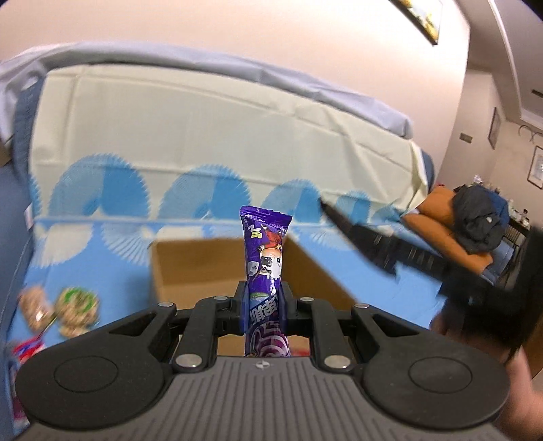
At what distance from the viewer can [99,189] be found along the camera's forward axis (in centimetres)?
52.3

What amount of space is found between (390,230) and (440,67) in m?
1.34

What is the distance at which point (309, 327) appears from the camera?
0.10 m

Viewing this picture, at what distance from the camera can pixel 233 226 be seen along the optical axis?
0.75 meters

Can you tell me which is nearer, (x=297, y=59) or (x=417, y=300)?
(x=417, y=300)

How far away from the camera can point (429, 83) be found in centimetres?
120.3

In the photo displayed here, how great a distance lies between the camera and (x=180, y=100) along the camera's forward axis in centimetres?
56.3

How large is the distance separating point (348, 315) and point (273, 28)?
0.95m

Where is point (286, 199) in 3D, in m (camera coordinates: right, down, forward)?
(0.072, -0.090, 0.831)

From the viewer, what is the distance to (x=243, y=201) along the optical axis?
0.76m

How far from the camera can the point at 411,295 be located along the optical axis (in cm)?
65.4

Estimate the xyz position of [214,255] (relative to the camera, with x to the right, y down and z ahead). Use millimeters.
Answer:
(-95, 54, 464)

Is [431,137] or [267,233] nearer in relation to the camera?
[267,233]

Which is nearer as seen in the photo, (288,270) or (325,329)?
(325,329)

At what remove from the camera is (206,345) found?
0.218 feet

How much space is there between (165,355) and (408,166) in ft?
4.63

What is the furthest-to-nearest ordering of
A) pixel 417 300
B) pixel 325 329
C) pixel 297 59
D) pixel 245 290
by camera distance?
1. pixel 297 59
2. pixel 417 300
3. pixel 245 290
4. pixel 325 329

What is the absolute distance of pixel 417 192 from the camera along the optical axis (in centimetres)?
122.1

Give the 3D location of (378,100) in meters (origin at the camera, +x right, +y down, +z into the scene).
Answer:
(0.541, -0.603, 1.003)

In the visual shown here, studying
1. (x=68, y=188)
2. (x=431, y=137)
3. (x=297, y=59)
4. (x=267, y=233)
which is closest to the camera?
(x=267, y=233)

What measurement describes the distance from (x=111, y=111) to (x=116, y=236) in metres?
0.31

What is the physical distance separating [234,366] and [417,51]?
1.76 m

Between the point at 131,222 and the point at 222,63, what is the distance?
502 millimetres
